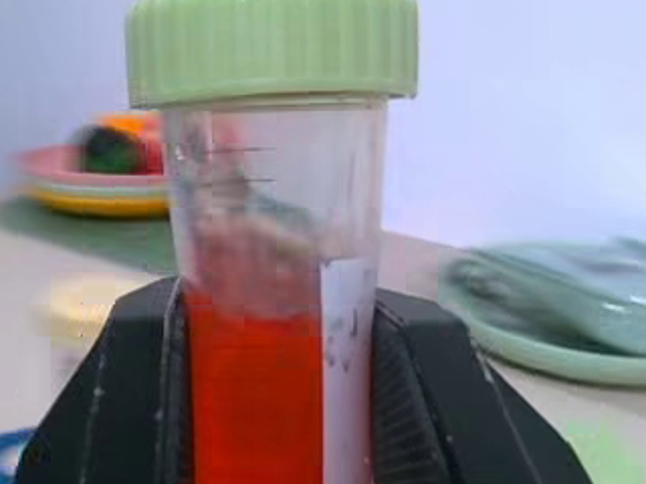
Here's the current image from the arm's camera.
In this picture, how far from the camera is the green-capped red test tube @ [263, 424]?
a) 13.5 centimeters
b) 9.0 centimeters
b
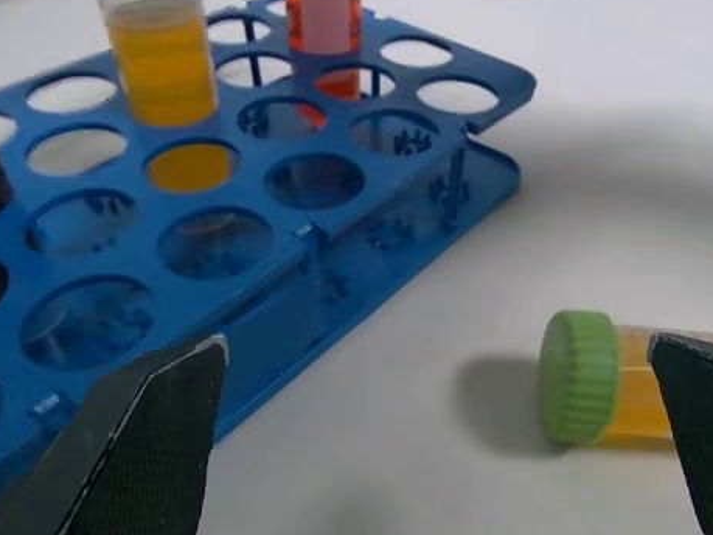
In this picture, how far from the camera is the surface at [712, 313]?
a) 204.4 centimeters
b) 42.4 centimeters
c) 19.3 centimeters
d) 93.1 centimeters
c
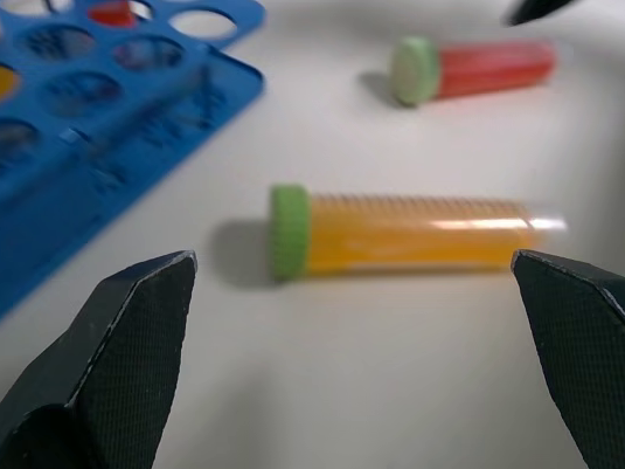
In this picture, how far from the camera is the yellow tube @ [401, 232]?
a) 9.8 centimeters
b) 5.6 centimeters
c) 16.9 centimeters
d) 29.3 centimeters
c
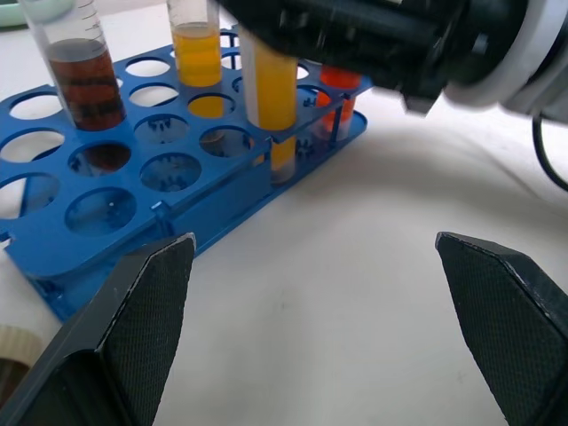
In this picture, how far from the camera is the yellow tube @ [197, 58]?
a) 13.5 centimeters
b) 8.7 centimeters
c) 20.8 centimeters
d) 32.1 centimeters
c
